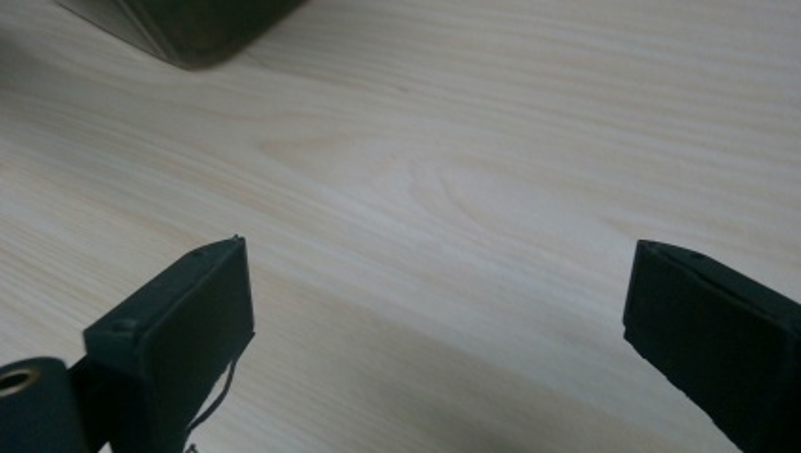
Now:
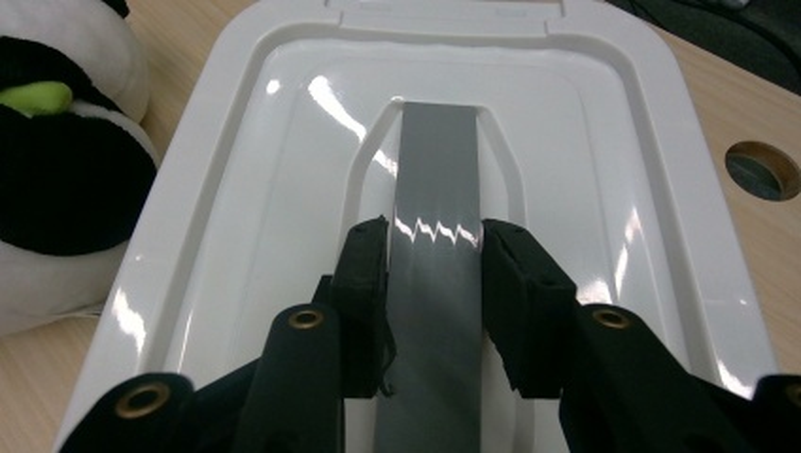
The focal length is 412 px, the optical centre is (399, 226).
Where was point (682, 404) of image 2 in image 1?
on the gripper
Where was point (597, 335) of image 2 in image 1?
on the gripper
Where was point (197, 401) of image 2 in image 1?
on the gripper
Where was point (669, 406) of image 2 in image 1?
on the gripper
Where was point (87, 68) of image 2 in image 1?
out of view
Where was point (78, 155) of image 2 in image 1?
out of view
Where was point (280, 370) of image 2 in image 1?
on the gripper
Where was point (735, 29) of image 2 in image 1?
out of view
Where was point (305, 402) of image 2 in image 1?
on the gripper
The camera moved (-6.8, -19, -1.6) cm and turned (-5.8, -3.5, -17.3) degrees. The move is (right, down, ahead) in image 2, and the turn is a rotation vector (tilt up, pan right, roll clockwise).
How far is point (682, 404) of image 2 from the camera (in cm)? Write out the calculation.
Same point in image 1: it moves with the camera, so can't triangulate
Depth: about 5.3 cm
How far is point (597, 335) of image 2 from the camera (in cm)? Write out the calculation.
Same point in image 1: it moves with the camera, so can't triangulate
Depth: about 6.7 cm
